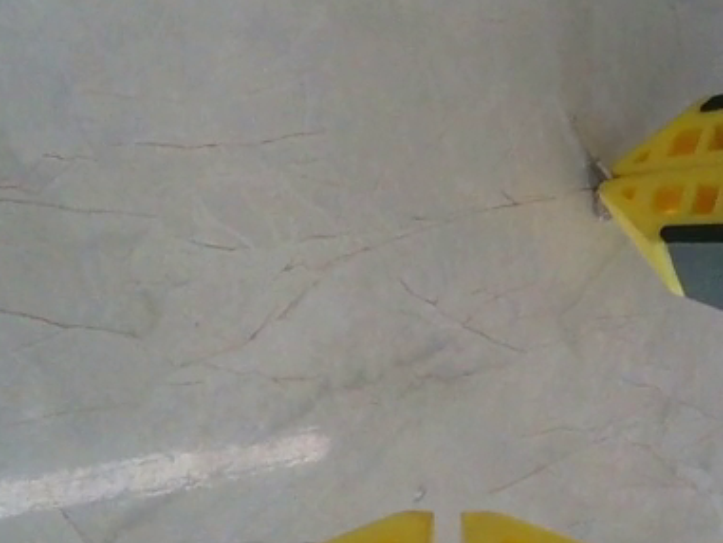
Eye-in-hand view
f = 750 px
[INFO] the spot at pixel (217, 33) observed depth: 6 in
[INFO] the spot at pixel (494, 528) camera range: 3 in
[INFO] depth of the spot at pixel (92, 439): 7 in
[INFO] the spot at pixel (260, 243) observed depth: 7 in
